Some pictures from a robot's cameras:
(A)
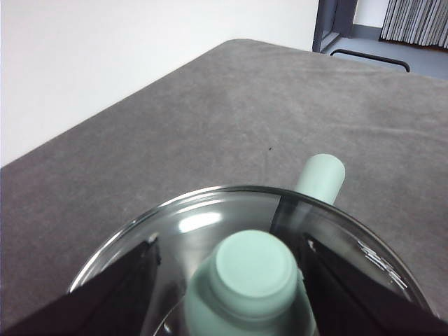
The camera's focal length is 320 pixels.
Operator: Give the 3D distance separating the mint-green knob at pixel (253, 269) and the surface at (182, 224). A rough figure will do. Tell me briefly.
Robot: approx 88mm
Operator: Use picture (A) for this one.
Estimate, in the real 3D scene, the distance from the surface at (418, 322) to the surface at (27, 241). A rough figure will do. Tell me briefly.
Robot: About 373mm apart.
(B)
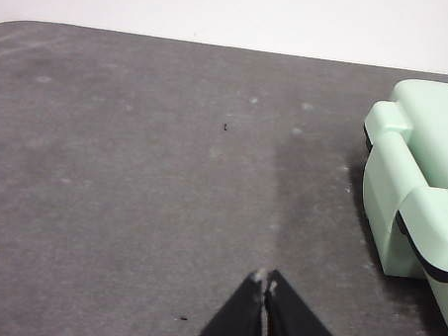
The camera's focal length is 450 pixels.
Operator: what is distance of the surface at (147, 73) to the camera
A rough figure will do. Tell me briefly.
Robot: About 567mm from the camera.
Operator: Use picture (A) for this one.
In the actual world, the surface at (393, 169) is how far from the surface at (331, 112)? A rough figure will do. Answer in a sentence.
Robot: The distance is about 152mm.
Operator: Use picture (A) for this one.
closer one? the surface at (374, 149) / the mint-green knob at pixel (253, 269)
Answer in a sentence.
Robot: The mint-green knob at pixel (253, 269) is closer to the camera.
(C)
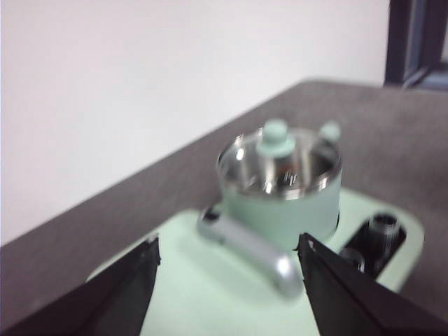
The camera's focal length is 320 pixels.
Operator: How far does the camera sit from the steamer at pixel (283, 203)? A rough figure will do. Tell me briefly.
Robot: Looks like 346mm.
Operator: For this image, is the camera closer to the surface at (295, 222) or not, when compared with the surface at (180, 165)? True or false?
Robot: True
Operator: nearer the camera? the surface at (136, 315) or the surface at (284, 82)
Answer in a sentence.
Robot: The surface at (136, 315) is closer to the camera.
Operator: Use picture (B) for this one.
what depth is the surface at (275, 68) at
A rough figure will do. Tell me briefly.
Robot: 631mm or so.
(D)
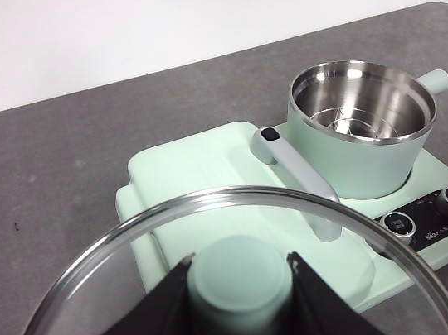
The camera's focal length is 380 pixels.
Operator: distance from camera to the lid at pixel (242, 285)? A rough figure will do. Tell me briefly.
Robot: 91mm from the camera.
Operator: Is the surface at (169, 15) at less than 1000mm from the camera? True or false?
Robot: True
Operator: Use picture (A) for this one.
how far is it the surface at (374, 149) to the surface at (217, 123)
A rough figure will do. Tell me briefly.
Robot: ~236mm
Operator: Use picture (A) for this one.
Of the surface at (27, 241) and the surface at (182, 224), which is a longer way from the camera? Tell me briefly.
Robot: The surface at (27, 241), by depth.
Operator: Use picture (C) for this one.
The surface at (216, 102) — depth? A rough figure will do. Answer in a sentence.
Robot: That's 861mm.
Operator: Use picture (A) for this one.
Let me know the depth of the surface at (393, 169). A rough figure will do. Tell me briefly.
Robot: Depth: 422mm.
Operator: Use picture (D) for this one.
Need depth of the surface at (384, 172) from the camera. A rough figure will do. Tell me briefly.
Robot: Close to 384mm.
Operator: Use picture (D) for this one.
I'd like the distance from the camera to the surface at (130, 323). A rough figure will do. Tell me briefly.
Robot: Approximately 81mm.
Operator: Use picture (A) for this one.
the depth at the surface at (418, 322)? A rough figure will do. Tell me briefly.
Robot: 68mm or so.
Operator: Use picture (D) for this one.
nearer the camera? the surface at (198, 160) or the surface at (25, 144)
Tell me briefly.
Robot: Closer: the surface at (198, 160)
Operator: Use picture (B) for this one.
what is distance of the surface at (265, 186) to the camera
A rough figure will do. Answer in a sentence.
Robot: I'd say 376mm.
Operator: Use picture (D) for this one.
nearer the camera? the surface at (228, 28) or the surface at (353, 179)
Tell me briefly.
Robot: The surface at (353, 179), I think.
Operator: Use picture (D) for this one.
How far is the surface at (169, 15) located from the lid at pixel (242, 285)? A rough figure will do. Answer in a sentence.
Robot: They're about 678mm apart.
